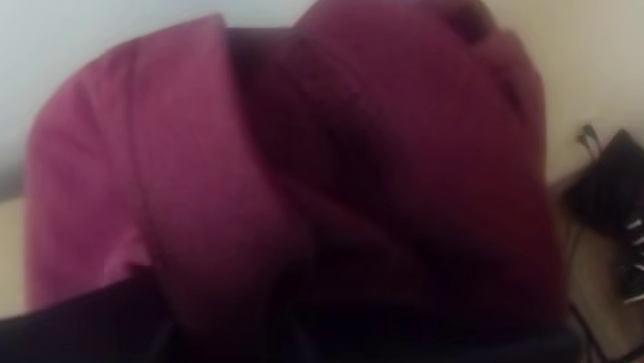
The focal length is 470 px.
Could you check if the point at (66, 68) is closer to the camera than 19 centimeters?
No
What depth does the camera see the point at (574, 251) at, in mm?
1346 millimeters
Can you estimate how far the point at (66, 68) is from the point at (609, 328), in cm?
154.1 centimeters
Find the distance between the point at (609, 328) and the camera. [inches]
47.7 inches
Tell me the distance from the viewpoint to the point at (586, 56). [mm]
823 millimeters
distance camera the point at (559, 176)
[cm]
128.1 centimeters
